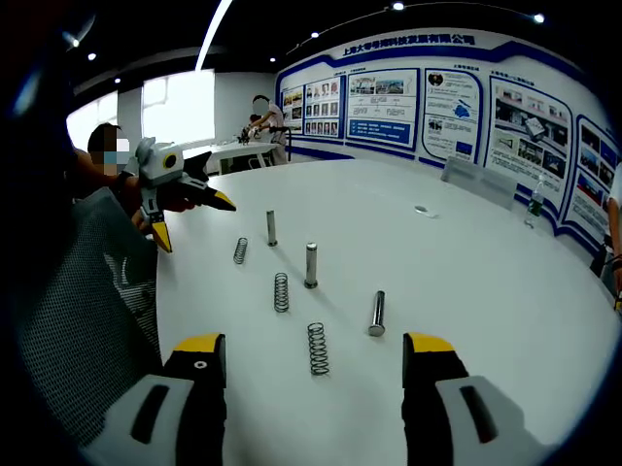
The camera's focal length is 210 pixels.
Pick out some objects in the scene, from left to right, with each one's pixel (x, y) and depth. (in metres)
metal spring: [242, 244]; 0.326 m
silver metal pin: [272, 242]; 0.326 m
metal spring: [281, 295]; 0.235 m
information poster board: [293, 99]; 3.447 m
silver metal pin: [311, 282]; 0.244 m
metal spring: [319, 362]; 0.162 m
information poster board: [323, 103]; 2.864 m
silver metal pin: [376, 329]; 0.184 m
information poster board: [382, 104]; 2.061 m
information poster board: [452, 114]; 1.436 m

